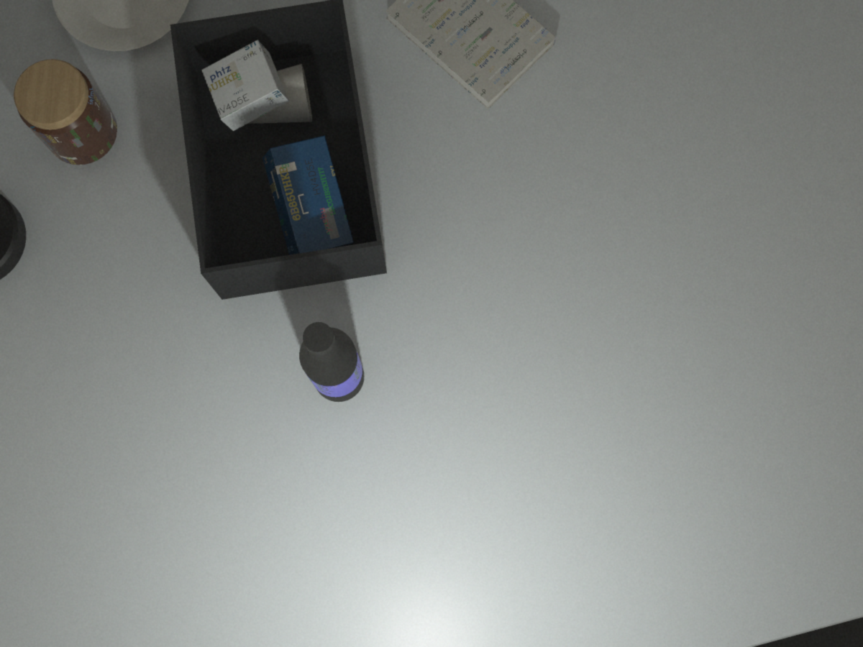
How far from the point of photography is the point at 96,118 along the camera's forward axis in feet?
4.161

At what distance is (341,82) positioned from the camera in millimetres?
1360

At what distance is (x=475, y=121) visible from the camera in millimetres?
1351

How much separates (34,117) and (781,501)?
0.953 meters

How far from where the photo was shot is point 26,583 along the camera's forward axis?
4.048 feet

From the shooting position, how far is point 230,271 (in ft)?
3.925

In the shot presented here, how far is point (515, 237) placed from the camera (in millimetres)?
1319

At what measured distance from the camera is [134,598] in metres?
1.230

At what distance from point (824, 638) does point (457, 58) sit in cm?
141.0

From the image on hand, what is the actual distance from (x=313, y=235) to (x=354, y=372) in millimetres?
171

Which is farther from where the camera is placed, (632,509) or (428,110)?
(428,110)

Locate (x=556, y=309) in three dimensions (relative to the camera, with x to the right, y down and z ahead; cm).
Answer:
(14.9, -1.7, 129.9)

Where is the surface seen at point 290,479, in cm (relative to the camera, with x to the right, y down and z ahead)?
(-16.3, 18.0, 125.8)

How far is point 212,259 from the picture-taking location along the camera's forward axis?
1249 mm

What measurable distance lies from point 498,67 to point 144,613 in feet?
2.521

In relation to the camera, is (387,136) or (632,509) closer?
(632,509)
